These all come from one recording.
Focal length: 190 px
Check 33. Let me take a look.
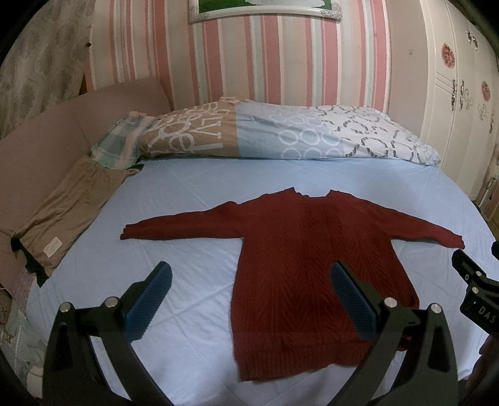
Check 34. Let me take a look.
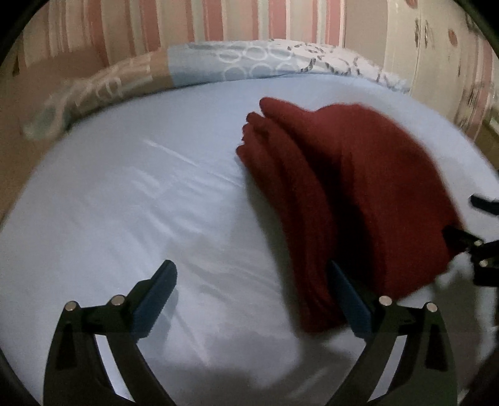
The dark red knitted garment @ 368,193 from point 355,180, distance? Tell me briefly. Around 0.013 metres.
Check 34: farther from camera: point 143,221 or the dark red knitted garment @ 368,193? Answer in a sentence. Point 143,221 is farther.
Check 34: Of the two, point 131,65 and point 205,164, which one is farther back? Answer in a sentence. Point 131,65 is the more distant one.
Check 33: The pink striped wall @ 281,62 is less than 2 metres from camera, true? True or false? true
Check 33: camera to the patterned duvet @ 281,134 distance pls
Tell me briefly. Roughly 0.827 metres from the viewpoint.
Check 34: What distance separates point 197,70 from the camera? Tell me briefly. Somewhere near 0.554 metres.
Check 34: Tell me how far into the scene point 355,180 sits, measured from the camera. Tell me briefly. Roughly 0.112 metres.
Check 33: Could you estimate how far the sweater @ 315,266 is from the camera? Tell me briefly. 0.403 metres from the camera.
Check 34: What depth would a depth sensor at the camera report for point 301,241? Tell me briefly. About 0.130 metres.
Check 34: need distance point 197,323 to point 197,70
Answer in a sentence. The distance is about 0.738 metres.
